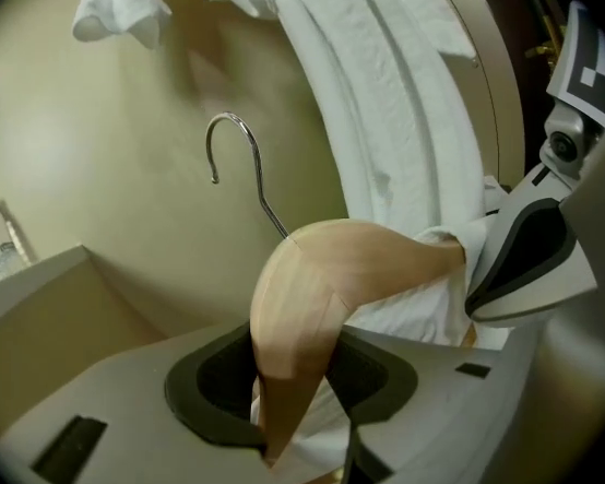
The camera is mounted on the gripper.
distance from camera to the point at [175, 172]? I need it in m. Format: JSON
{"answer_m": 0.228}
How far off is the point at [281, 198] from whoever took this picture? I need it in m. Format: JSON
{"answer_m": 0.365}
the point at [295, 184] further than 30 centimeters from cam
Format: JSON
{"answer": true}
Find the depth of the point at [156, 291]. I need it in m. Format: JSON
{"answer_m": 0.235}
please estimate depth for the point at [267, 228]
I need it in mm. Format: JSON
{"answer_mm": 357}
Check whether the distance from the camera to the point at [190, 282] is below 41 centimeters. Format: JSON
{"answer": true}
